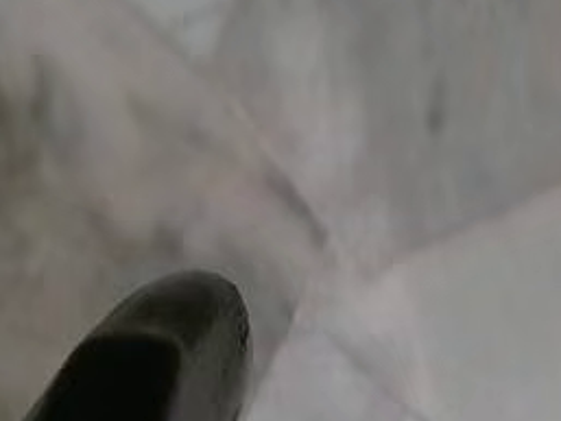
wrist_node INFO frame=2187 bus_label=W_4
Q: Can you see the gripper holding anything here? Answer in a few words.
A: No, nothing visible in its grip
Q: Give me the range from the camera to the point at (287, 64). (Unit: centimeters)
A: 67.8
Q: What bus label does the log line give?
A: W_4
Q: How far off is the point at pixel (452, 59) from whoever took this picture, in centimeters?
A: 66.4
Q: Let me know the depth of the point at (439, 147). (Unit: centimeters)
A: 65.5
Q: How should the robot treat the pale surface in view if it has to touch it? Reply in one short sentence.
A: Approach it slowly and press only lightly, since the blur makes it hard to judge.
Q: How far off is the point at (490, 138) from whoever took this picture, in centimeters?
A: 65.2
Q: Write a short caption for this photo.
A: Dark fingertip over a pale, blurry surface
